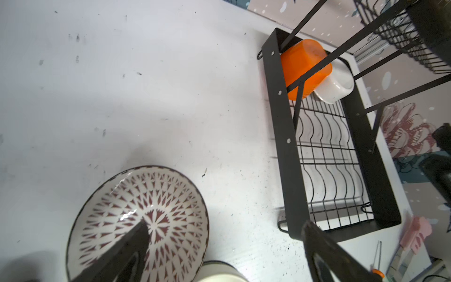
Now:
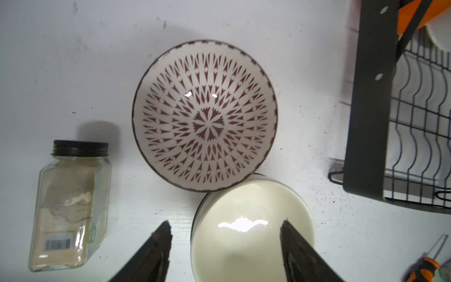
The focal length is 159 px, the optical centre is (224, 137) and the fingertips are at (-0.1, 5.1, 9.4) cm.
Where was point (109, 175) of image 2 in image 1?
out of view
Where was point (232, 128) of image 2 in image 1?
[177, 224]
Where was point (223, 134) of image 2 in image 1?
[169, 232]
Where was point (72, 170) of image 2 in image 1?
out of view
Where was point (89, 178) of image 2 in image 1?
out of view
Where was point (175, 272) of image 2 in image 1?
out of view
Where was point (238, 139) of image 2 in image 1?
[183, 235]
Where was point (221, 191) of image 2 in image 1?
out of view
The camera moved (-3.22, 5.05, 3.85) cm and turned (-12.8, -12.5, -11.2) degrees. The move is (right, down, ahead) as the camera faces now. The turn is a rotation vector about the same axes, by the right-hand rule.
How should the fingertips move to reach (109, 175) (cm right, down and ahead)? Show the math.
In image 1: out of view, so can't triangulate
Depth by eye ~ 17.9 cm
Right of the camera ~ -13.0 cm
Down from the camera ~ 4.1 cm
Offset = (right, down, depth) - fingertips = (-13.0, 4.1, 17.9) - (-0.1, 5.1, 9.4) = (-12.9, -1.0, 8.5) cm
Between the fingers? no
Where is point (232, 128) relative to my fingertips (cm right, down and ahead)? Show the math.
In image 1: (177, 224)
Lens distortion: small, but non-square pixels can throw off triangulation
Depth by eye ~ 16.7 cm
Right of the camera = (x - centre x) * depth / focal length = (232 - 224) * 16.7 / 159 = 0.8 cm
Down from the camera = (y - centre y) * depth / focal length = (128 - 137) * 16.7 / 159 = -0.9 cm
Offset = (right, down, depth) - fingertips = (0.8, -0.9, 16.7) - (-0.1, 5.1, 9.4) = (0.9, -6.0, 7.3) cm
Between the fingers? no
